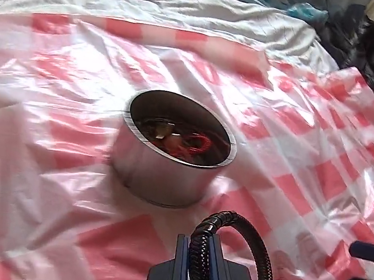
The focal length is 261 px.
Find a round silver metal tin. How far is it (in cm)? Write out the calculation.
Location: (171, 172)
Edges: (121, 128), (219, 173)
Size in the image = √((219 − 121)² + (173 − 128)²) = 108 px
Real size ≈ 8.0 cm
Depth = focal length × real size / size in the image = 261 × 8.0 / 108 = 19.3 cm
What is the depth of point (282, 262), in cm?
21.3
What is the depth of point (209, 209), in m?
0.227
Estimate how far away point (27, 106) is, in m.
0.179
